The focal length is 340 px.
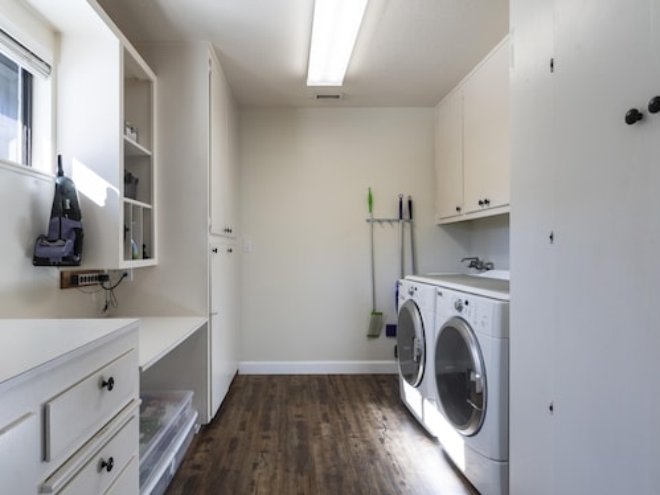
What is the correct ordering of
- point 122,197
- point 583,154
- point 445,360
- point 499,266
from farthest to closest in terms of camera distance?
1. point 499,266
2. point 445,360
3. point 122,197
4. point 583,154

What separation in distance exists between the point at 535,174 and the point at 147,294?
6.60ft

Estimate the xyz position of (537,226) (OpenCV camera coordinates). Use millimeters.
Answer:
(685, -67, 1214)

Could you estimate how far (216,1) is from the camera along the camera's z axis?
1713 millimetres

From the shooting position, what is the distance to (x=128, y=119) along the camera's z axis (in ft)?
6.32

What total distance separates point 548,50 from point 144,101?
198 cm

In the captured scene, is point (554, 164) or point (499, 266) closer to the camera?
point (554, 164)

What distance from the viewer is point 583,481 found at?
101 cm

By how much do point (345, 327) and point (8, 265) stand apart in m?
2.43

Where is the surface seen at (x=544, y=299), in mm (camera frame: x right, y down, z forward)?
(685, 171, 1176)

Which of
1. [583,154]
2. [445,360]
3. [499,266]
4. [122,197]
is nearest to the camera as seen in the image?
[583,154]

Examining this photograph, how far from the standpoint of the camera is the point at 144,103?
1.94 m

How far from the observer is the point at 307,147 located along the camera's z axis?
3087mm

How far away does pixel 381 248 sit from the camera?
10.3ft

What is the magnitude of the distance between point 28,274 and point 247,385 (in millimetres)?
1857

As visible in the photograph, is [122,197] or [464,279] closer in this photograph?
[122,197]

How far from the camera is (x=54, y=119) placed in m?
1.48

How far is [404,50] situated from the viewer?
2275 mm

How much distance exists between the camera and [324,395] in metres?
2.62

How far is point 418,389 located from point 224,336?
1.34 metres

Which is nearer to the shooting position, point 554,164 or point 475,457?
point 554,164

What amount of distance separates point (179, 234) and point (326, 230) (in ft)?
4.65

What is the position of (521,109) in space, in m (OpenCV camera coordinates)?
(0.68, -0.49, 1.30)
